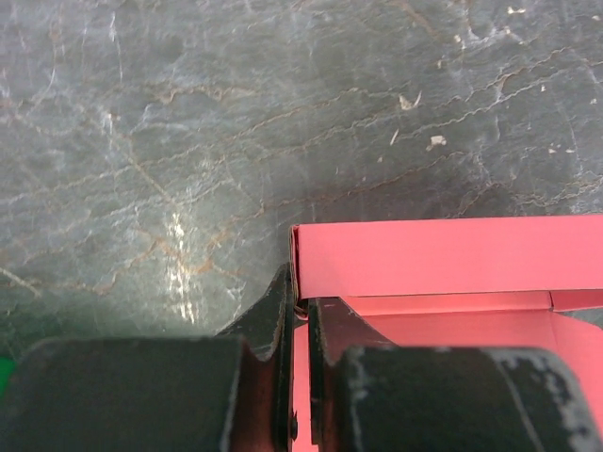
Measured from the camera, the farther of the point at (334, 319) and the point at (87, 156) is the point at (87, 156).
Of the point at (305, 279) and the point at (368, 30), the one in front from the camera's view is the point at (305, 279).
The camera is separated from the point at (27, 107) by 0.167 m.
The distance from the camera to the point at (122, 195) is 0.175 m.
